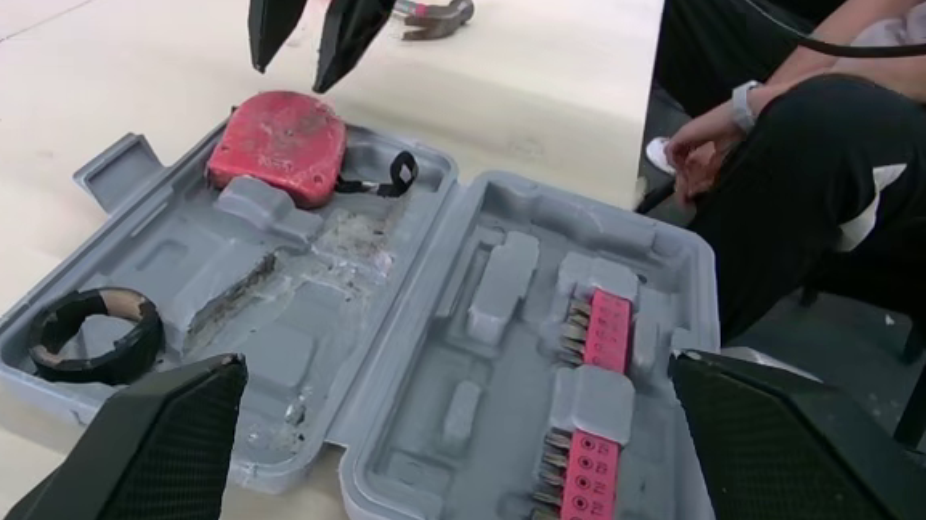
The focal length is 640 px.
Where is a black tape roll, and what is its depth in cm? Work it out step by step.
Location: (53, 328)
Edges: (29, 336), (162, 336)
Apparent size = 162 - 29 = 133 px
Actual size ≈ 4.3 cm
Depth = focal length × actual size / apparent size = 640 × 4.3 / 133 = 20.7 cm
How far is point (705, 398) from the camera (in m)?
0.092
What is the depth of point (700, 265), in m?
0.295
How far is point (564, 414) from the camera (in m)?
0.223
